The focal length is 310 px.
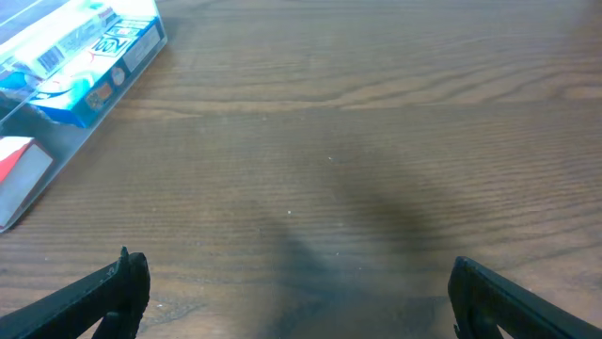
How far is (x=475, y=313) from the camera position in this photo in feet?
0.273

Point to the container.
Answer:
(11,216)

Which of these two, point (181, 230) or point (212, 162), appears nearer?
point (181, 230)

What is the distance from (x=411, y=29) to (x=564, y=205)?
10.55 inches

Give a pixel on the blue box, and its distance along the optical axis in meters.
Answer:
(89, 60), 0.323 meters

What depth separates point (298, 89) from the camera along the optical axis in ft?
1.074

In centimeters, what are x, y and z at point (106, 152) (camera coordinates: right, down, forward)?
(-18.1, -1.5, 28.6)

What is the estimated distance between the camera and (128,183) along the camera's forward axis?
263 millimetres

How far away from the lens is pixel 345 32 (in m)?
0.393

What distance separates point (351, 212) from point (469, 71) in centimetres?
22.7

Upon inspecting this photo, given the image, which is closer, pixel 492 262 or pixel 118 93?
pixel 492 262

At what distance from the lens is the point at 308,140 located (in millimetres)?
283

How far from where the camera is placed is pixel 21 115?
0.281 m

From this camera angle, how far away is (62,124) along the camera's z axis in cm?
29.2

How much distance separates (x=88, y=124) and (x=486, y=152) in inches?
14.66

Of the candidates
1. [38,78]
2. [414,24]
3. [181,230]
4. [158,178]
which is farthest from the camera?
[414,24]

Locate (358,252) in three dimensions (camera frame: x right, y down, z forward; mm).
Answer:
(43, 60, 216)

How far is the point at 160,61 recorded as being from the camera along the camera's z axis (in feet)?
1.229

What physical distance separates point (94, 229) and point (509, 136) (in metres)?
0.361
